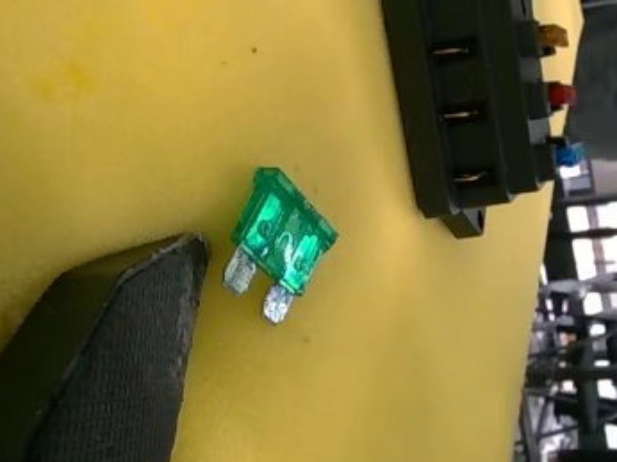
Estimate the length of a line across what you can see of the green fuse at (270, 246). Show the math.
True span ~ 1.8 cm
Endpoints: (244, 291), (302, 195)
Span in the image = sqrt((302 - 244)**2 + (291 - 195)**2) = 112 px
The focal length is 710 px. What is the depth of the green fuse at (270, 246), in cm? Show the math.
Distance = focal length * true span / span in the image = 710 * 1.8 / 112 = 11.4 cm
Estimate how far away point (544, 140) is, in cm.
18.5
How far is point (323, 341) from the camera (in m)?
0.125
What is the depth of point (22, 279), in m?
0.074
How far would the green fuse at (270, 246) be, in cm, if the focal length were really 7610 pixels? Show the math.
Distance = focal length * true span / span in the image = 7610 * 1.8 / 112 = 122.3 cm
